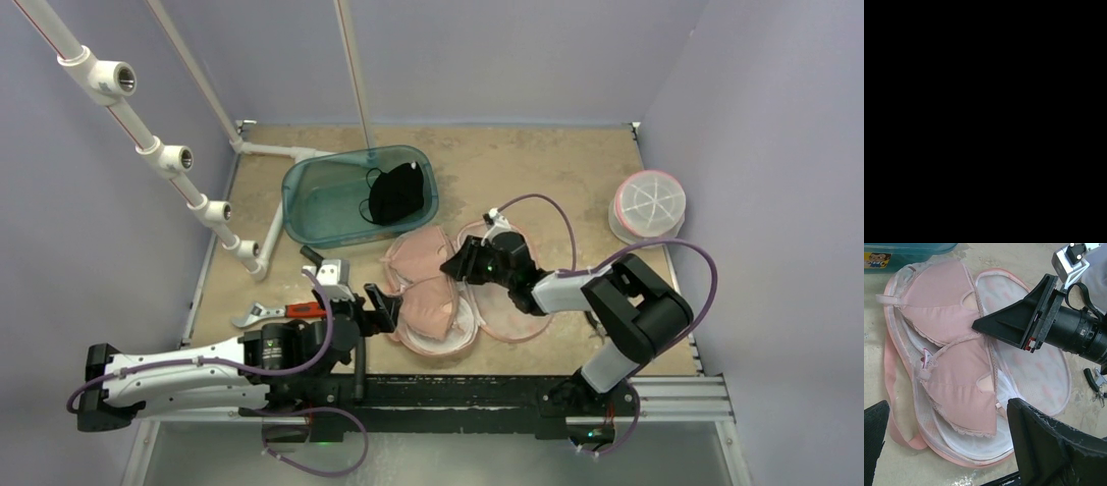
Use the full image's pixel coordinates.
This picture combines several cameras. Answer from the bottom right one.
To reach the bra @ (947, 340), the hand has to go left.
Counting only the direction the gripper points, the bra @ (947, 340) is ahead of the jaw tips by 15.2 cm.
